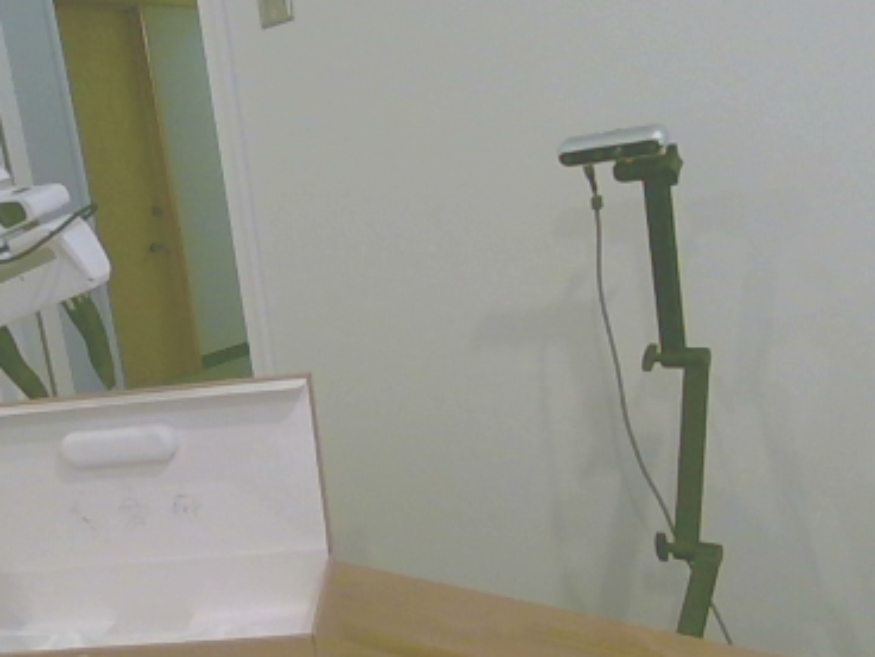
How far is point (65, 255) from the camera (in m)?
0.877
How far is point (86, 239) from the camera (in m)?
0.883
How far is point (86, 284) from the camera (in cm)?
88.3
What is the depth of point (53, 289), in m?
0.897
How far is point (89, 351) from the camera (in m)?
0.923
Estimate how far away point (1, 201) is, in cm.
86.5
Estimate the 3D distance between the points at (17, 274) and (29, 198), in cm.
8.4
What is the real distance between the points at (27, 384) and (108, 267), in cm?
16.3
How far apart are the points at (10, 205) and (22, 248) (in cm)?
4.5
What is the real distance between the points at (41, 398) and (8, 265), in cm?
14.5
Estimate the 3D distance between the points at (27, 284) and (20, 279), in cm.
0.8
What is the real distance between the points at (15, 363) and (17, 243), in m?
0.136
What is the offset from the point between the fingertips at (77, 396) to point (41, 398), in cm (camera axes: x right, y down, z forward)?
-4.0, 0.2, 1.1
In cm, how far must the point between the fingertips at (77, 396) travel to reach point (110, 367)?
5.3
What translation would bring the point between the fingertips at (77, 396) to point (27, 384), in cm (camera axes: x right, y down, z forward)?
-5.2, -1.2, 0.1
